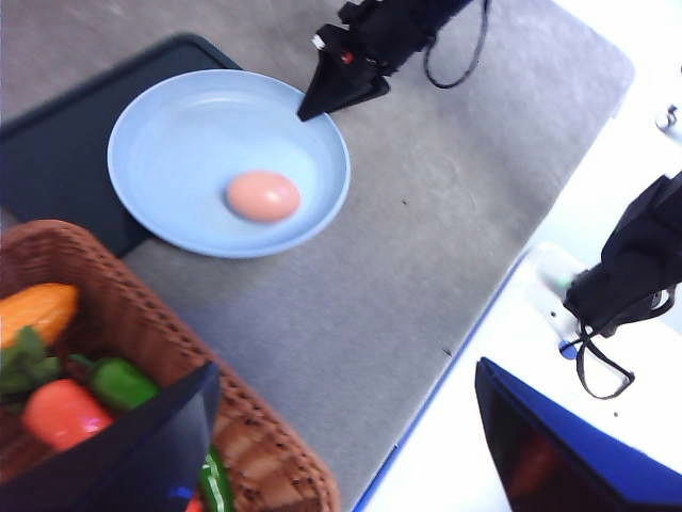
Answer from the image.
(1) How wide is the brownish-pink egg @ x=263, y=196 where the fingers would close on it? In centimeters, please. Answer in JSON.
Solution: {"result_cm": 6.7}
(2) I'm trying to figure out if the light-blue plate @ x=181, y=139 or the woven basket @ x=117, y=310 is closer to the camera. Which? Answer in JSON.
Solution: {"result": "woven basket"}
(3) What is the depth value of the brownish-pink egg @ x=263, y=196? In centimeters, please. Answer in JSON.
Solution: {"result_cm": 43.7}
